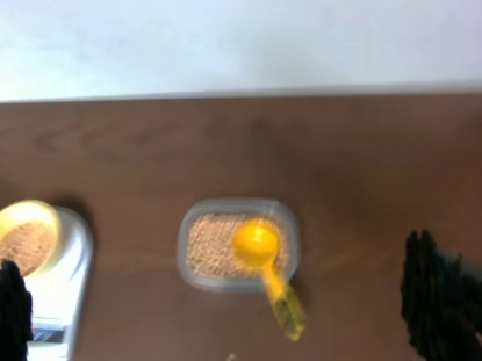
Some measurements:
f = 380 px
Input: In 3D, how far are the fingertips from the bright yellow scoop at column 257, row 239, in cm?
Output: 44.8cm from the fingertips.
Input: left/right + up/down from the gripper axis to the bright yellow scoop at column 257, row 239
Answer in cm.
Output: It's 7.6cm to the right and 26.1cm down in the gripper's frame.
